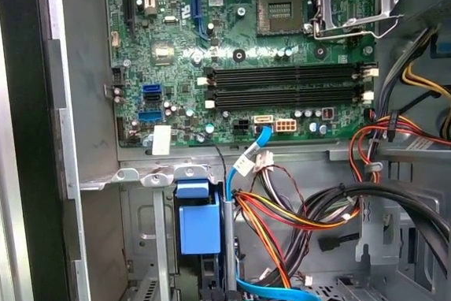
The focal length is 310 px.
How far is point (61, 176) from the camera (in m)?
0.154
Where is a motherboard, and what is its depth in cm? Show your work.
Pixel: (216, 65)
Edge pixels: (112, 68), (373, 68)
Size in pixels = 373 - 112 = 261 px
Physical size ≈ 23.5 cm
Depth = focal length × physical size / size in pixels = 310 × 23.5 / 261 = 27.9 cm
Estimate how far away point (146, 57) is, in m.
0.293
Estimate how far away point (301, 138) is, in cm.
30.0
